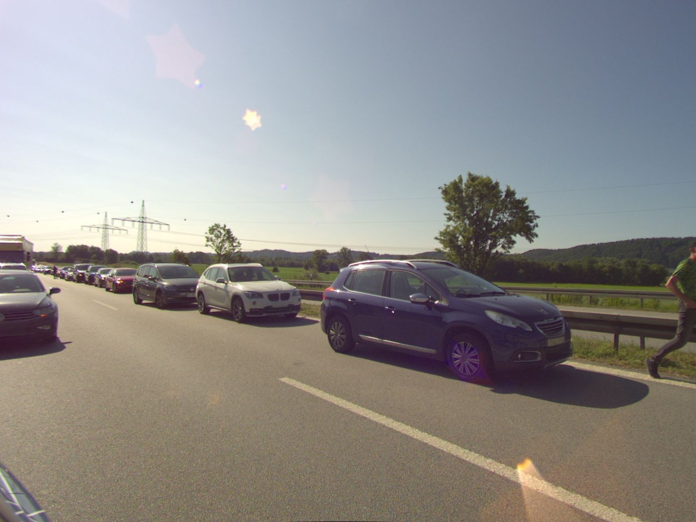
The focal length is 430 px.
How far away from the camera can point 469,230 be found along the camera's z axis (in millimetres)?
29450

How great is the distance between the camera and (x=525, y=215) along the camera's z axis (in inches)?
1097

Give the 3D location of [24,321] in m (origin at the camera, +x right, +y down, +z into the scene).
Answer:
(-5.82, 1.06, 7.76)

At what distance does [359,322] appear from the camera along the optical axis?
695cm

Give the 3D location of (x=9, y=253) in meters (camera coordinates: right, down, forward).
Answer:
(-26.49, -0.54, 33.77)

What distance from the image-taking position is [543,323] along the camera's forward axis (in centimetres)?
532

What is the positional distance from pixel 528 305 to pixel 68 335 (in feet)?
30.5

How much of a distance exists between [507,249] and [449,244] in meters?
3.67

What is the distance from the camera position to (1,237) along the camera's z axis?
34.2 m

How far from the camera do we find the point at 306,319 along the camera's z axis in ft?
39.2

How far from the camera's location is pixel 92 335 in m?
9.47

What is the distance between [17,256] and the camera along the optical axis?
1342 inches

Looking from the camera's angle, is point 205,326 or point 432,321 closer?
point 432,321

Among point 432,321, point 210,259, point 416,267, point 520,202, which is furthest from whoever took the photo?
point 210,259

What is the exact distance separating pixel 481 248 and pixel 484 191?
406 cm

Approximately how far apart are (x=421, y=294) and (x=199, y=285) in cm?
968

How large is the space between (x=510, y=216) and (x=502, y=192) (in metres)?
1.76

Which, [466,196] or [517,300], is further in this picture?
[466,196]

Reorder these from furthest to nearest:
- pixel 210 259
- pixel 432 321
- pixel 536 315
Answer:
1. pixel 210 259
2. pixel 432 321
3. pixel 536 315

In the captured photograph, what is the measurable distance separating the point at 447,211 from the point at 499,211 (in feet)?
12.6

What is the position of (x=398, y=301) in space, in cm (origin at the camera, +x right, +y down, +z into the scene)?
(73, 58, 633)

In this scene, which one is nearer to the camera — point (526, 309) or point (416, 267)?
point (526, 309)

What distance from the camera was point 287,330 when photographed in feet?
32.8
